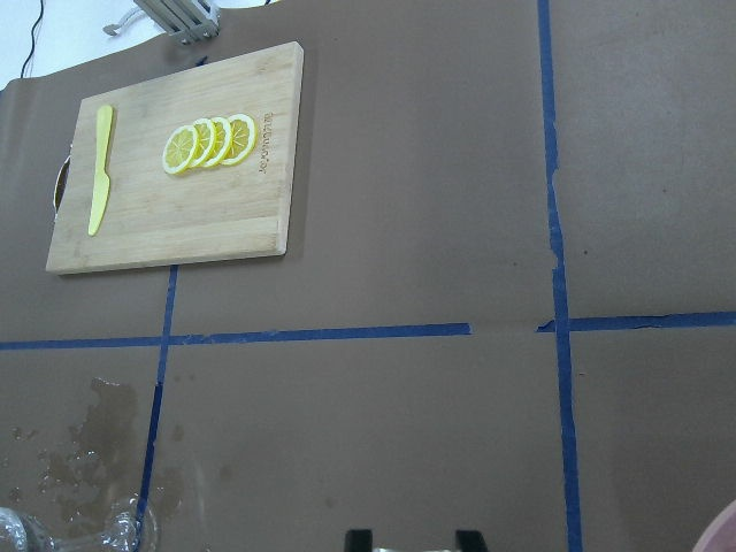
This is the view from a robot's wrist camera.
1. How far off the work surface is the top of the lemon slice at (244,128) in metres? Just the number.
0.022
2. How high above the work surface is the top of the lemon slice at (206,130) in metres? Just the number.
0.030
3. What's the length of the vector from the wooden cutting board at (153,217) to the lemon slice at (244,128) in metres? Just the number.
0.144
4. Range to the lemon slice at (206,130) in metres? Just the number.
0.579
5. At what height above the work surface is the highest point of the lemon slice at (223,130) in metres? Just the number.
0.027
